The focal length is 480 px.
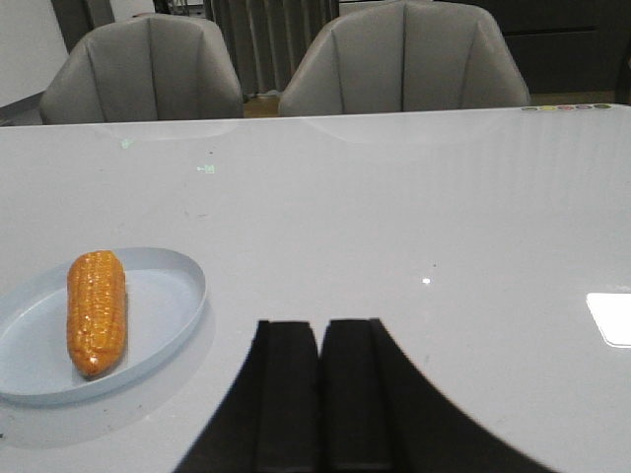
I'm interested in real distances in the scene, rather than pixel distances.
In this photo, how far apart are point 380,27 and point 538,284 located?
0.737 meters

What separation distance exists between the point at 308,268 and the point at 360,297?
0.065 metres

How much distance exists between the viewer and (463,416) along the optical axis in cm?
8.2

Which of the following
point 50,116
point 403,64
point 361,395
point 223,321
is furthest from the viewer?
point 50,116

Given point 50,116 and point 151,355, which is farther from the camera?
point 50,116

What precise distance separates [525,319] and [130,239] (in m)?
0.394

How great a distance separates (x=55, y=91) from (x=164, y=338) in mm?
985

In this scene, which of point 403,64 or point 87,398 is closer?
point 87,398

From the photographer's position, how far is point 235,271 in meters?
0.458

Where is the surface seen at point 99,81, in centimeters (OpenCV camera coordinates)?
(-51.8, -35.0, 118.9)

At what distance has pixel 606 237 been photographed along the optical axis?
457 mm

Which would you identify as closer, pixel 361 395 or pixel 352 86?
pixel 361 395

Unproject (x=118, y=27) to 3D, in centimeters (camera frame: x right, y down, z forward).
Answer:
(-46.8, -47.9, 118.5)

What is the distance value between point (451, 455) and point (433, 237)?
0.422m

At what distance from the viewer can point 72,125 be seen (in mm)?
928

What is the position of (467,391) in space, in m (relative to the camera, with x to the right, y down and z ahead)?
(0.101, 0.108, 0.317)

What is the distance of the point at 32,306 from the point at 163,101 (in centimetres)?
88.1

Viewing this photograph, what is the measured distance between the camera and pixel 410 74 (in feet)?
3.261

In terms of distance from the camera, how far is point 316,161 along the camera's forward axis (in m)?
0.678

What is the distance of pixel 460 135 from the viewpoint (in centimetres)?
72.4

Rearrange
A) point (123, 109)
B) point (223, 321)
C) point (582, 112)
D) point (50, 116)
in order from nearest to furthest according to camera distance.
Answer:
point (223, 321)
point (582, 112)
point (50, 116)
point (123, 109)

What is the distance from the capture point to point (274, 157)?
27.78 inches

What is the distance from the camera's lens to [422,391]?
0.088 metres
